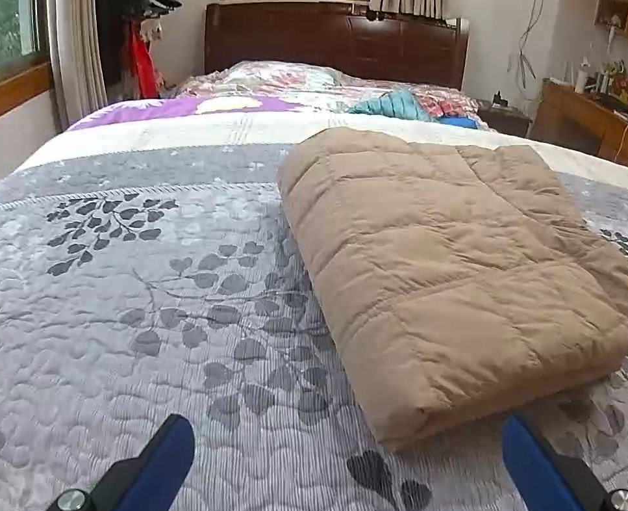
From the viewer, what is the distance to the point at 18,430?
0.204m

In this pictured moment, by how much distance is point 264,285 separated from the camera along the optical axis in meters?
0.333

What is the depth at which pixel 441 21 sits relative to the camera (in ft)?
7.744

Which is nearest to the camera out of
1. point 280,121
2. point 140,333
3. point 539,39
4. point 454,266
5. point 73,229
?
point 454,266

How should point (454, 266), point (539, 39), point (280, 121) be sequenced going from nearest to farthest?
point (454, 266) < point (280, 121) < point (539, 39)

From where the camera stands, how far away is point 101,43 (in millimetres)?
1695

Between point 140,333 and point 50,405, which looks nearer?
point 50,405

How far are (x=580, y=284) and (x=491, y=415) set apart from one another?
11.1 centimetres

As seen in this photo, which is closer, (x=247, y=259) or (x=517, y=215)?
(x=517, y=215)

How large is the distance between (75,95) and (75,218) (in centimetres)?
158.5

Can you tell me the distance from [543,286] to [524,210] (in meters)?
0.091

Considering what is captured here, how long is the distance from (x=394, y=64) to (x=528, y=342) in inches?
108.17

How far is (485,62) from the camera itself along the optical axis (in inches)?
99.69

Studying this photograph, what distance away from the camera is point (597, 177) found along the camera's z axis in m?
0.624

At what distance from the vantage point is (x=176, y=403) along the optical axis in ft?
0.775

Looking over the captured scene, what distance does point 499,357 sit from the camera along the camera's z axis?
0.615ft

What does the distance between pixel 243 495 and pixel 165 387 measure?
9.3 cm

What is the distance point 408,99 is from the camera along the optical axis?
4.947 feet

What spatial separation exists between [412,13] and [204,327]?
274.8 centimetres

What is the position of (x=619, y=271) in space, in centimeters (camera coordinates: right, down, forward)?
(22.1, 0.3, 23.0)

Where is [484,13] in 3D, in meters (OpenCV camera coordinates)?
(1.161, -1.817, 2.331)

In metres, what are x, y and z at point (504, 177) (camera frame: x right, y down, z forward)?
(0.173, -0.078, 0.337)

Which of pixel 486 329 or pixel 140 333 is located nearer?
pixel 486 329
